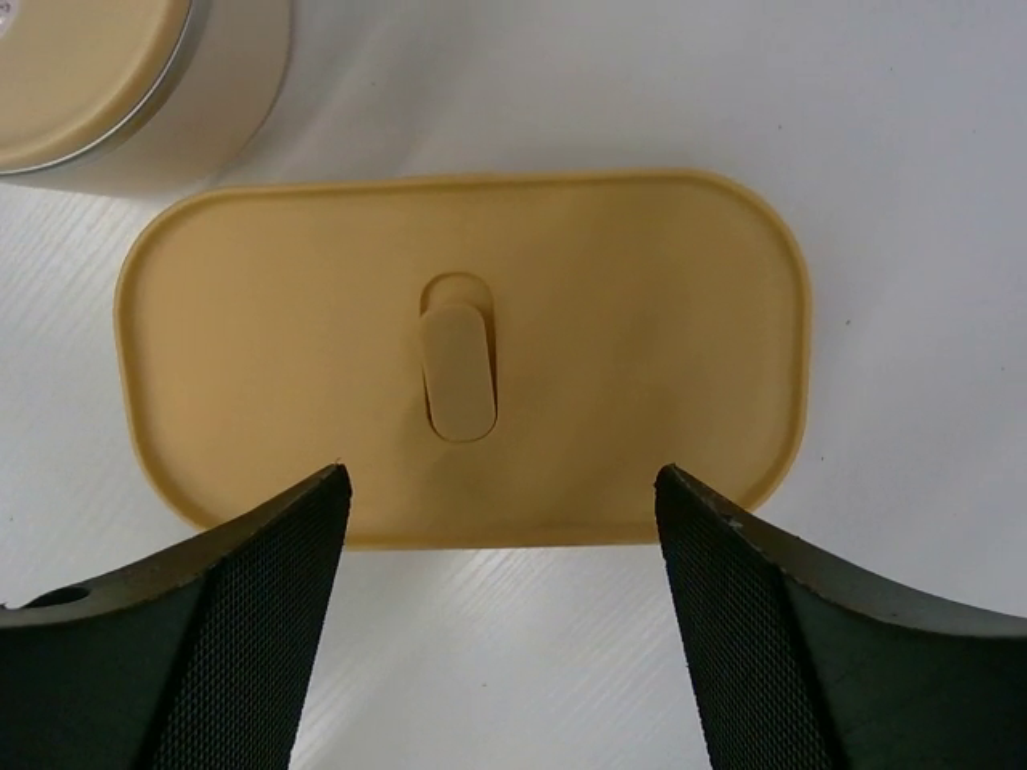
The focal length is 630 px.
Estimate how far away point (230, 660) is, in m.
0.09
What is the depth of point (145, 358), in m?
0.17
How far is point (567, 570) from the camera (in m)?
0.24
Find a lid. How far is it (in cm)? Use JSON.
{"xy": [504, 345], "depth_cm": 17.1}
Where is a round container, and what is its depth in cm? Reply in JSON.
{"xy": [130, 97], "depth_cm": 14.0}
